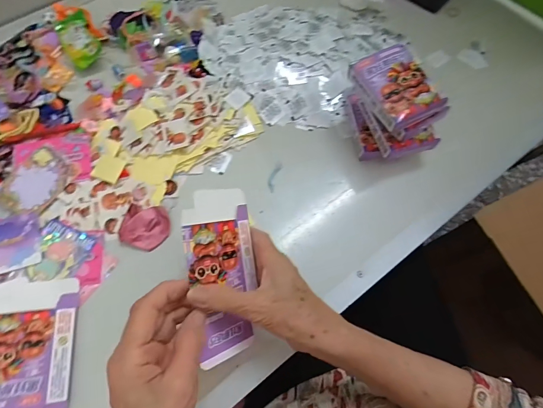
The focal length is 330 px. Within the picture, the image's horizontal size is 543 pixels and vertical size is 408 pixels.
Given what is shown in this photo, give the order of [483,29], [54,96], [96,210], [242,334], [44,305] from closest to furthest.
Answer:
[242,334]
[44,305]
[96,210]
[54,96]
[483,29]

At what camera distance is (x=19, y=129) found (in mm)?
417

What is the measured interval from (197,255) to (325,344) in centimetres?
12.6

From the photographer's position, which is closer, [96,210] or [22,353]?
[22,353]

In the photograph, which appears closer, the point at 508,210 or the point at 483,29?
the point at 508,210

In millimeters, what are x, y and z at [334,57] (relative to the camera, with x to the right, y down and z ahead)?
(87, -202, 457)

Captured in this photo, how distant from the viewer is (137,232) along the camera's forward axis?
378 mm

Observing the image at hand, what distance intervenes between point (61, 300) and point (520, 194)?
1.638 feet

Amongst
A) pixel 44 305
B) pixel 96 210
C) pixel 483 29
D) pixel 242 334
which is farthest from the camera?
pixel 483 29

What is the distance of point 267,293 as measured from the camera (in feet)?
0.89

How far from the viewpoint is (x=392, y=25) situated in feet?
1.71

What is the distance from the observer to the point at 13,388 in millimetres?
313

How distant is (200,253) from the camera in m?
0.29

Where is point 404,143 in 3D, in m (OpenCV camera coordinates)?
(0.154, -0.070, 0.384)

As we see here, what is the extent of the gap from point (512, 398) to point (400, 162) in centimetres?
26.8

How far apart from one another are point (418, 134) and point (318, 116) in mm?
129

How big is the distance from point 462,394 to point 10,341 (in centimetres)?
42.3

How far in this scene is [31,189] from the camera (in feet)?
1.30

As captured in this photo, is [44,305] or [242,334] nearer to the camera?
[242,334]

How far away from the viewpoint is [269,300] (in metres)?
0.27

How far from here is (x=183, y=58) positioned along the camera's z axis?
478 millimetres

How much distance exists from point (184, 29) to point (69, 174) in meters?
0.26

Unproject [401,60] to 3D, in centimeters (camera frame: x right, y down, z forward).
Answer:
(14.5, -16.1, 37.1)
